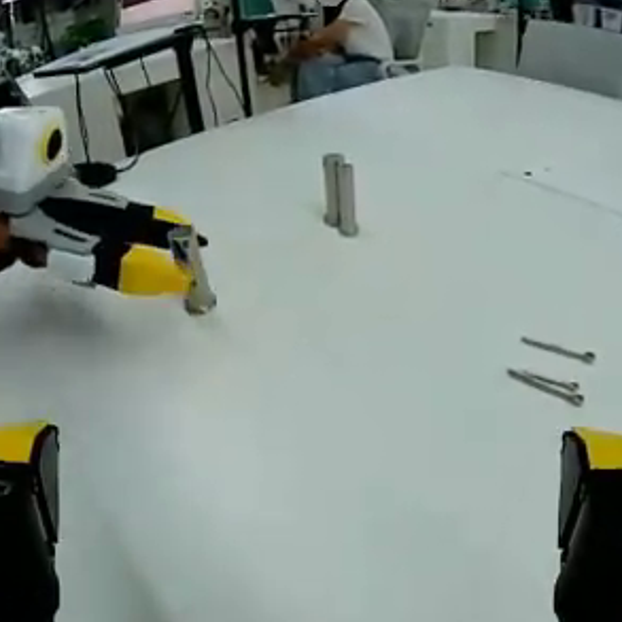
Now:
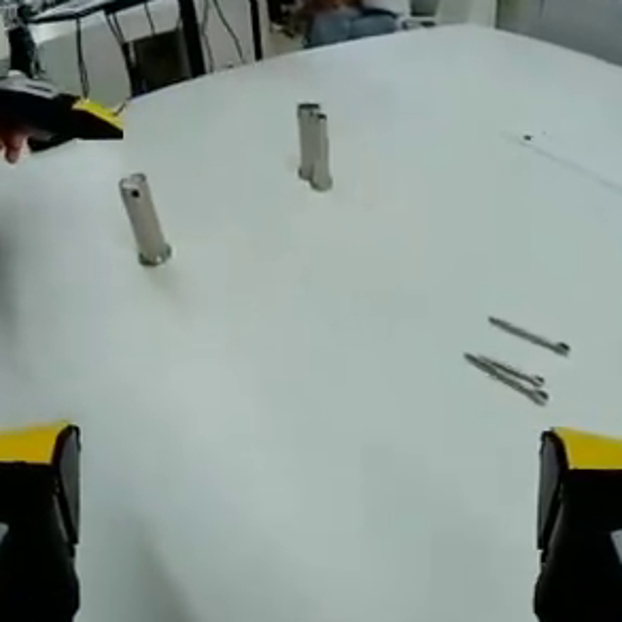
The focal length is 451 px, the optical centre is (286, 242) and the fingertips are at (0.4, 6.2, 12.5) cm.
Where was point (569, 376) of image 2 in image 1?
[599, 381]
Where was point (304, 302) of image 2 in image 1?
[351, 338]
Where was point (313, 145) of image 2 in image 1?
[338, 193]
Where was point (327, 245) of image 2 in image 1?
[364, 285]
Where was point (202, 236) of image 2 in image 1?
[242, 285]
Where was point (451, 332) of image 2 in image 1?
[482, 354]
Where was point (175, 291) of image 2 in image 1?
[226, 337]
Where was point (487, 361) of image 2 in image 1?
[526, 374]
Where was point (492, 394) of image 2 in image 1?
[532, 402]
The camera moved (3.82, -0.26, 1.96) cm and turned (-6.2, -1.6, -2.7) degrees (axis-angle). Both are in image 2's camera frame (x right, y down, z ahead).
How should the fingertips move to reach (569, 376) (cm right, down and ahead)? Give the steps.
In image 1: (599, 381)
Lens distortion: too large to triangulate
Estimated depth ~ 19.8 cm
Right of the camera ~ 15.1 cm
Down from the camera ~ 7.2 cm
From the fingertips = (right, down, depth) - fingertips = (15.1, 7.2, 19.8) - (0.4, 6.2, 12.5) = (14.7, 1.0, 7.3) cm
Between the fingers? no
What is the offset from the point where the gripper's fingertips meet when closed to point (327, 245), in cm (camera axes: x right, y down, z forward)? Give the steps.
In image 1: (364, 285)
Lens distortion: small
Corrected for the turn = (364, 285) rotated by (6.2, 1.6, 2.7) degrees = (376, 240)
Disparity in x = 376 - 327 = 49 px
Pixels from centre = 376 - 286 = 90 px
Depth = (focal length * move right - pixels from centre * move ahead) / disparity = (451 * 3.82 - 90 * 1.96) / 49 = (1722.82 - 176.4) / 49 = 1546.42 / 49 = 31.6 cm
Right of the camera = (x - centre x) * depth / focal length = (327 - 286) * 31.6 / 451 = 2.9 cm
Down from the camera = (y - centre y) * depth / focal length = (245 - 242) * 31.6 / 451 = 0.2 cm
From the fingertips = (right, down, depth) - fingertips = (2.9, 0.2, 31.6) - (0.4, 6.2, 12.5) = (2.5, -6.0, 19.1) cm
Between the fingers? no
